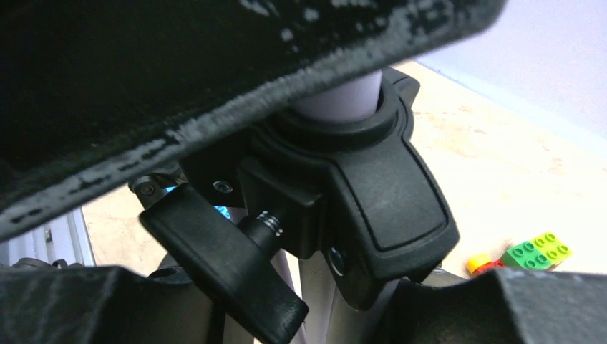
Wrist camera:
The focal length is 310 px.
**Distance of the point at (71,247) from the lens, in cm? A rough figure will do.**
42 centimeters

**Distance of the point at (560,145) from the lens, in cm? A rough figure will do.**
51 centimeters

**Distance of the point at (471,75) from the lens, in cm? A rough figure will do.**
63 centimeters

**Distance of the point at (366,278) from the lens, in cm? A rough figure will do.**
6 centimeters

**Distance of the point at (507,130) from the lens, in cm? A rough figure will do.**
54 centimeters

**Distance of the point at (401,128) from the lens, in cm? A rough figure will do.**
7 centimeters

